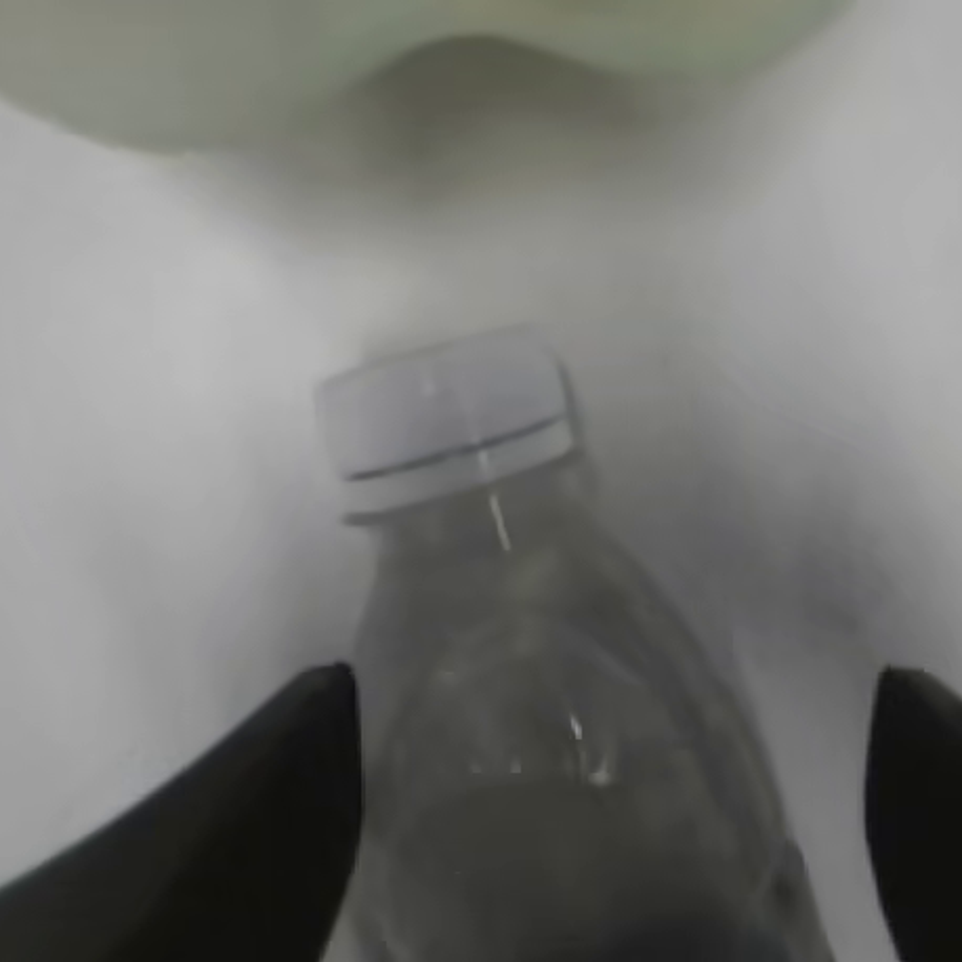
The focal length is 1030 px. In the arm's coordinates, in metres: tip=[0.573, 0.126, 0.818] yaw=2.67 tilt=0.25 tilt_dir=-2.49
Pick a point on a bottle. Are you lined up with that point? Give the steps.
Bottle: at (545, 839)
Where the gripper would land: (578, 661)
Error right in the picture ~ -0.006 m
Error up in the picture ~ -0.026 m
Picture right, in the arm's axes = (cos(yaw), sin(yaw)) = (cos(2.67), sin(2.67)) = (-0.891, 0.454)
Picture up, in the arm's axes = (-sin(yaw), cos(yaw)) = (-0.454, -0.891)
Move = error right * picture right + error up * picture up = -0.006 * (-0.891, 0.454) + (-0.026) * (-0.454, -0.891) = (0.017, 0.020) m
Goal = tip + move = (0.573, 0.126) + (0.017, 0.020) = (0.590, 0.146) m
Distance to move = sqrt(0.017**2 + 0.020**2) = 0.026 m
Lined up (within 0.02 m)? 0.026 >= 0.02, so no
